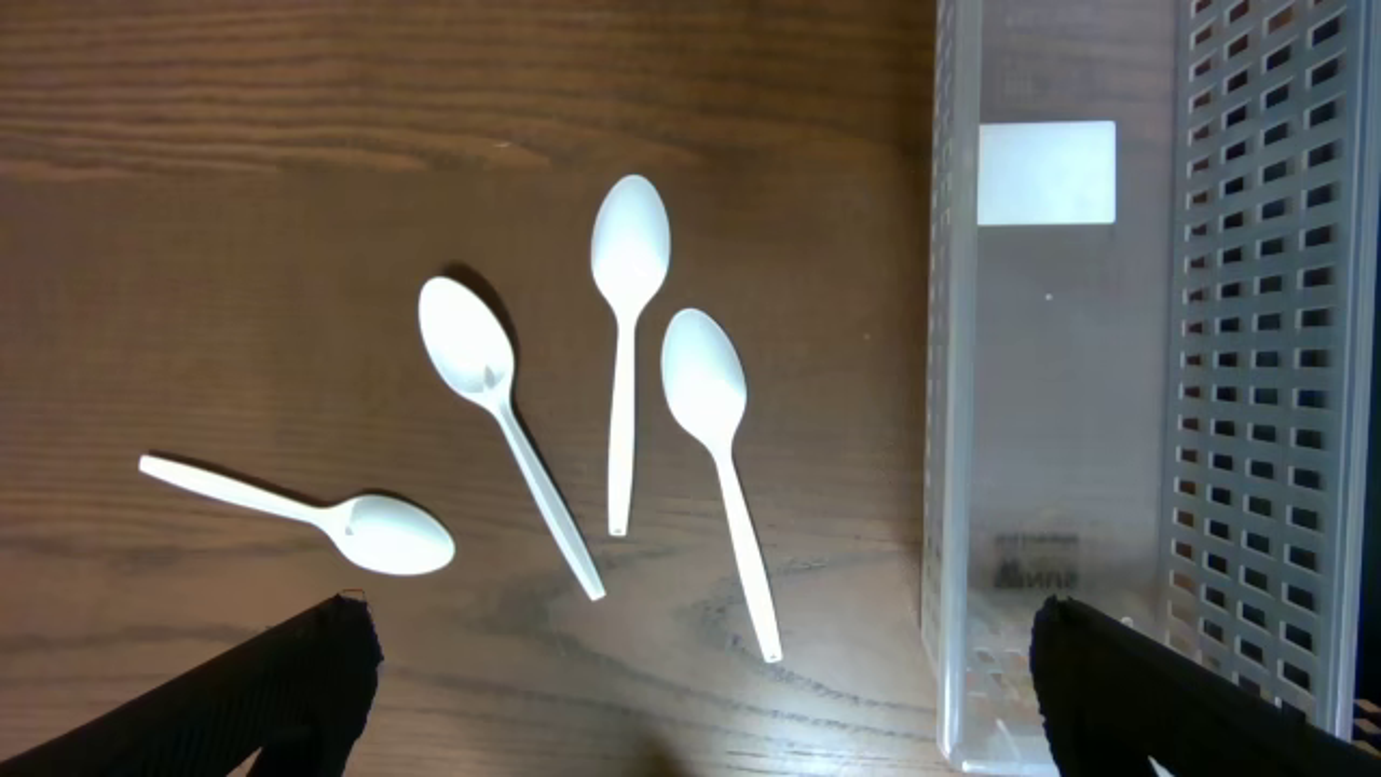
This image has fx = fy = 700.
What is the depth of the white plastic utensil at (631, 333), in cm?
32.8
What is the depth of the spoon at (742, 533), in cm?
32.8
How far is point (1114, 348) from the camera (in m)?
0.309
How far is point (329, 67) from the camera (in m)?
0.341
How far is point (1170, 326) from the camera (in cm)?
30.6
